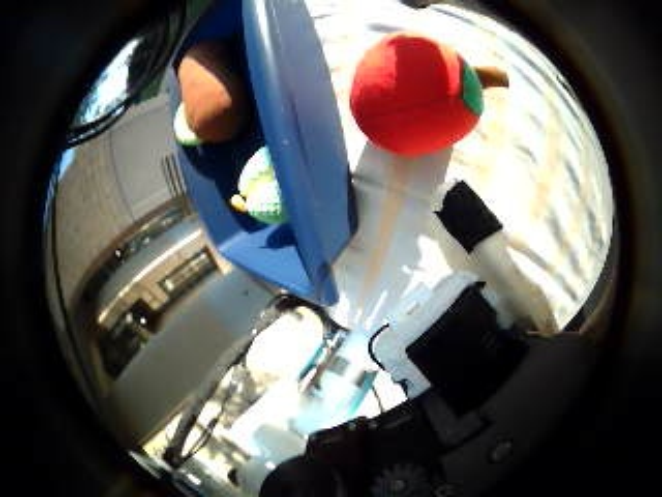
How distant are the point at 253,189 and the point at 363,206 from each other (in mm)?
111

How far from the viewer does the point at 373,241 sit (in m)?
0.177

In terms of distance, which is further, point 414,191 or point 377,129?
point 414,191

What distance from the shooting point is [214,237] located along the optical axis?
0.740 feet

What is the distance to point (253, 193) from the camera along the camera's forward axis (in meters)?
0.136

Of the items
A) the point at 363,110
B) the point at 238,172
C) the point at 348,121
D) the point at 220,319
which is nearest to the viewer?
the point at 363,110

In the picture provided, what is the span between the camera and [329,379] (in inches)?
11.11

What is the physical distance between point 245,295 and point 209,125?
159.01 inches

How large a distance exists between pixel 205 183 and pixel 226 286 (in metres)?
4.207

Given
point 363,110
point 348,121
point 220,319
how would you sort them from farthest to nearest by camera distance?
point 220,319
point 348,121
point 363,110

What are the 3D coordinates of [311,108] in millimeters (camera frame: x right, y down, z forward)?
(-12, -82, 76)

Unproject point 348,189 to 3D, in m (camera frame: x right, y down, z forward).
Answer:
(0.016, -0.050, 0.137)

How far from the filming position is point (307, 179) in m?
0.071

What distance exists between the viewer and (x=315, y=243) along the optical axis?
8.5 centimetres

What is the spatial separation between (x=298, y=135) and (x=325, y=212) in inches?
2.05

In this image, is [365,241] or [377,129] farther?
[365,241]

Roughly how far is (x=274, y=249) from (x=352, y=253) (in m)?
0.101

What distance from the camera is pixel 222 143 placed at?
198 millimetres

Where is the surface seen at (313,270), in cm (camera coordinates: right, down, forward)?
(-1.1, 1.5, 9.2)

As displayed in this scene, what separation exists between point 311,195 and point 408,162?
96mm

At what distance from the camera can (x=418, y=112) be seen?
50 millimetres

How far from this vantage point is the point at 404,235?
15.2 centimetres

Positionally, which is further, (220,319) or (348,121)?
(220,319)
